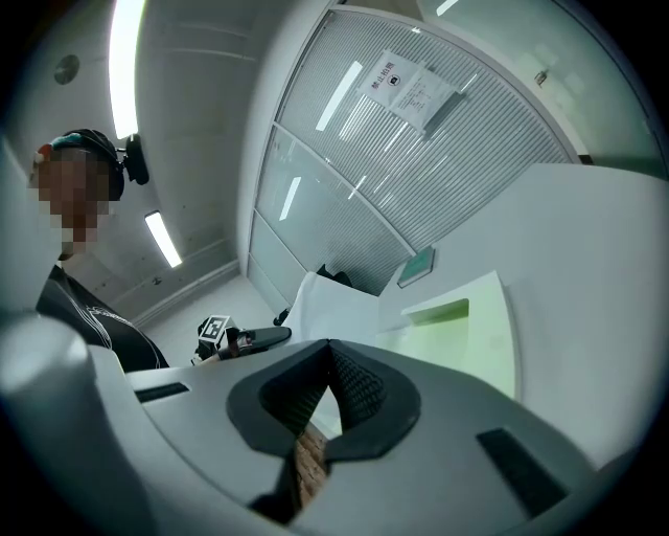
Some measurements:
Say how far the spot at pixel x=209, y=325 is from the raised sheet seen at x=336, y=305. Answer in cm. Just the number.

28.7

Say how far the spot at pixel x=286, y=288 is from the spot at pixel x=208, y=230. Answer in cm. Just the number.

241.0

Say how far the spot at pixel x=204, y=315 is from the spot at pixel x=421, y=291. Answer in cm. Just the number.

421.7

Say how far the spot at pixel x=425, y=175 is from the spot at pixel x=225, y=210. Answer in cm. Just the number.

333.5

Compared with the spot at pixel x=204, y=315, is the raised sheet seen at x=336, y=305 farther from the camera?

nope

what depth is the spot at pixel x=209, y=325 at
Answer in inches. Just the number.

11.0

